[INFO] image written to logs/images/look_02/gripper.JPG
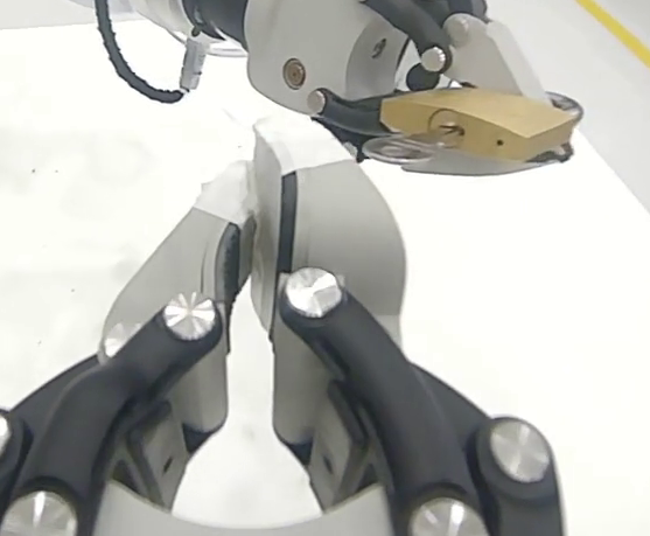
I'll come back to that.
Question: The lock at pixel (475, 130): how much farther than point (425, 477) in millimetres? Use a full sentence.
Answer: Relative to the camera, the lock at pixel (475, 130) is deeper than point (425, 477) by 94 millimeters.

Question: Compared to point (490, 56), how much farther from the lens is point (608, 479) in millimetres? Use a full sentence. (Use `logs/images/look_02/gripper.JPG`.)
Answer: Seen from the camera, point (608, 479) lies further off than point (490, 56) by about 224 millimeters.

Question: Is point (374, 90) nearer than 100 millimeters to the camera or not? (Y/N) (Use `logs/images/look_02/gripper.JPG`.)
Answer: N

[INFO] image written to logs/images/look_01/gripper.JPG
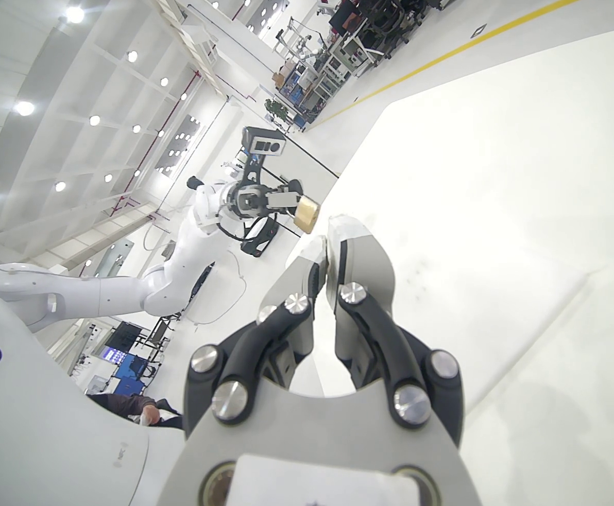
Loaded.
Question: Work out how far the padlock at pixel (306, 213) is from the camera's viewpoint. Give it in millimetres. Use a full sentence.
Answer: The padlock at pixel (306, 213) is at a depth of 328 millimeters.

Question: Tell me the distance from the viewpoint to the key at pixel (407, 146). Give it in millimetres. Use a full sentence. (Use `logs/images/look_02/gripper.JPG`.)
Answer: Looking through the camera, the key at pixel (407, 146) is about 187 millimeters away.

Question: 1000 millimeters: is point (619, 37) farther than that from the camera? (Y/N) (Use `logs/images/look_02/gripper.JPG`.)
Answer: Y

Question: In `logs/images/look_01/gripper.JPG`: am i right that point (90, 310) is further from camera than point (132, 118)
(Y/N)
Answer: N

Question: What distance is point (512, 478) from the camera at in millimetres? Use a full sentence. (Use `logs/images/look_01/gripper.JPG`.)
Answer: Looking through the camera, point (512, 478) is about 162 millimeters away.

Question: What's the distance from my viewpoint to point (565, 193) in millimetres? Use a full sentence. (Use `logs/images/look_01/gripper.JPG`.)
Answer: Looking through the camera, point (565, 193) is about 209 millimeters away.

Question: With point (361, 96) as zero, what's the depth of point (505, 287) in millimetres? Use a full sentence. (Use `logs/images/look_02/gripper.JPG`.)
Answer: The camera's distance to point (505, 287) is greater than its distance to point (361, 96) by 264 millimeters.

